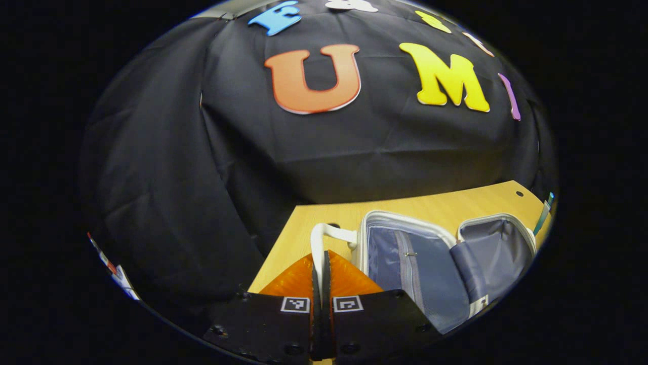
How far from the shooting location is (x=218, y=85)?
1.289ft

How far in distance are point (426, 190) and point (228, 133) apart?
2.370 feet

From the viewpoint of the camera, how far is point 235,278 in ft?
1.620

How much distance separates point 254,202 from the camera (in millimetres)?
573

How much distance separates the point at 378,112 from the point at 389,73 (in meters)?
0.165

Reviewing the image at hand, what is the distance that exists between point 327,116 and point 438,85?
415 millimetres

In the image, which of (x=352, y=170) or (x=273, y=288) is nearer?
(x=273, y=288)

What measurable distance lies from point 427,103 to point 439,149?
0.175 meters

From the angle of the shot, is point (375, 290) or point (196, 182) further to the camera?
point (196, 182)

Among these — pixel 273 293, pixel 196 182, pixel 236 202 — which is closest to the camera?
pixel 273 293

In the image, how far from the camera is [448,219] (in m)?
0.352

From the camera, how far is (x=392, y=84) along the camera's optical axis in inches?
14.47

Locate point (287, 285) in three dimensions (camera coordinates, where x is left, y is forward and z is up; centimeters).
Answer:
(2.2, 8.3, -7.2)

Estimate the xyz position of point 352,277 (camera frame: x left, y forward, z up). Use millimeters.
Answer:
(-21, 94, -72)

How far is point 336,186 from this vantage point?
0.517 meters

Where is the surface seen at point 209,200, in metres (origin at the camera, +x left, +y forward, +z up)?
(0.384, 0.457, -0.059)

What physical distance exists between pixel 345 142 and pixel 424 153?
26.0 cm

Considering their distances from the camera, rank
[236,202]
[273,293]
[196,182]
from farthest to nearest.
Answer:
1. [236,202]
2. [196,182]
3. [273,293]

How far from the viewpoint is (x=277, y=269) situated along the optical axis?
27.8cm

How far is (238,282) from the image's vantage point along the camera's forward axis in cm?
50.1

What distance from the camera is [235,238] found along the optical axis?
1.729 feet

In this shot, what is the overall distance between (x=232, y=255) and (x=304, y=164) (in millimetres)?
481

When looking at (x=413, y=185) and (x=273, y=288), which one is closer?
(x=273, y=288)
